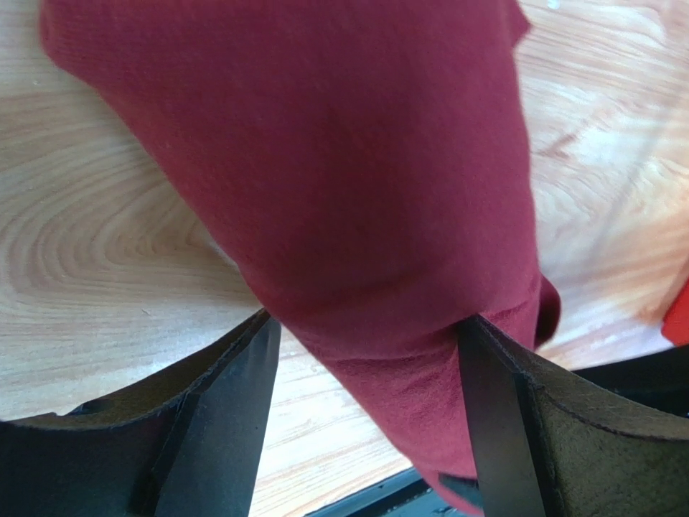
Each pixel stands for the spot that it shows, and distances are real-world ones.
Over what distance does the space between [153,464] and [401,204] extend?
8.2cm

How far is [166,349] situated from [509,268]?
0.108 meters

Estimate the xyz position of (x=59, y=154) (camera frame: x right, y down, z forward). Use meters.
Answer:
(-0.062, -0.023, 0.104)

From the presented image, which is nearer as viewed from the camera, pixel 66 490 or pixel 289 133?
pixel 66 490

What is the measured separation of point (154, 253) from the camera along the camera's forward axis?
127 mm

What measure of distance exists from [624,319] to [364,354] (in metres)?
0.302

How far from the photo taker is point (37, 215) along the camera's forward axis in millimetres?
108

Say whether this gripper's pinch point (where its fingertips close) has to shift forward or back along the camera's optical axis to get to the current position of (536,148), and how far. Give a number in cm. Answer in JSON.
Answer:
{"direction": "forward", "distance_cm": 3.9}

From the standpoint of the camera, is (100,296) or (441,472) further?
(441,472)

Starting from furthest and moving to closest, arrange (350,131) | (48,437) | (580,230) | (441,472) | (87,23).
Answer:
(580,230)
(441,472)
(350,131)
(87,23)
(48,437)

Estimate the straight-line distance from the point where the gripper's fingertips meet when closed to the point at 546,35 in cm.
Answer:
11.7

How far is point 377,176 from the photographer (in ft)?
0.387

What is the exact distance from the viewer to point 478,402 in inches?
4.63

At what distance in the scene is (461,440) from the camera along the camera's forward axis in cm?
16.4

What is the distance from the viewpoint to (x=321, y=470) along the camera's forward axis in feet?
0.751

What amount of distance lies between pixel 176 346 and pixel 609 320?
1.027ft

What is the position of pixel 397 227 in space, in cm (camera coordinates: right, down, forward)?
(1.4, -0.8, 12.4)

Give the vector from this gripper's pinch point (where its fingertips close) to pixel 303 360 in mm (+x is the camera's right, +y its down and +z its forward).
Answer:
(-23, 19, 31)

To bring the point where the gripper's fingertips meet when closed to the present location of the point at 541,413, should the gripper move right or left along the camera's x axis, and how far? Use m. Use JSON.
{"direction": "right", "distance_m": 0.025}

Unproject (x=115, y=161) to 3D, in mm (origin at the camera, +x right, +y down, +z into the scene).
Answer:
(-53, -22, 110)

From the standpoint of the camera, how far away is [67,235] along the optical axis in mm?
113

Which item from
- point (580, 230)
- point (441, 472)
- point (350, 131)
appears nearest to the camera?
point (350, 131)

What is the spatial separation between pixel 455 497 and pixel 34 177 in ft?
0.612

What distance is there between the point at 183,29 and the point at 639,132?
0.220 meters

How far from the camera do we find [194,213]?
5.01 inches

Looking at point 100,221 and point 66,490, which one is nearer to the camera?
point 66,490

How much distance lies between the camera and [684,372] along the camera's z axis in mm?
174
